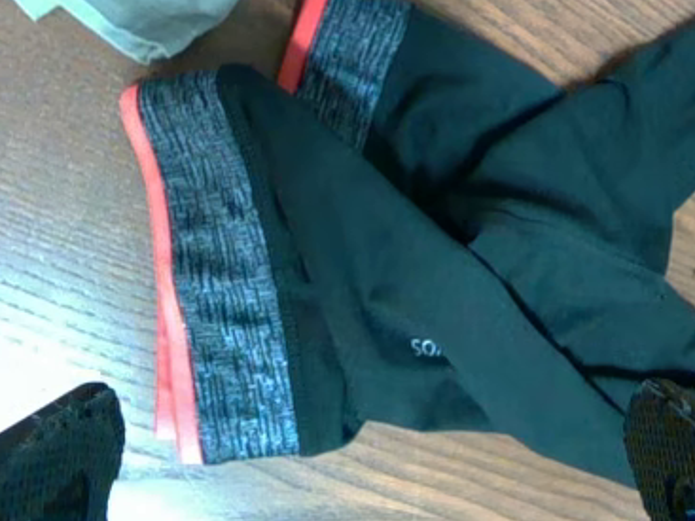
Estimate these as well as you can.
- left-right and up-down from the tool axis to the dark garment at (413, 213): right by 1.4cm, down by 3.6cm
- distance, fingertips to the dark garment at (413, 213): 14.2cm
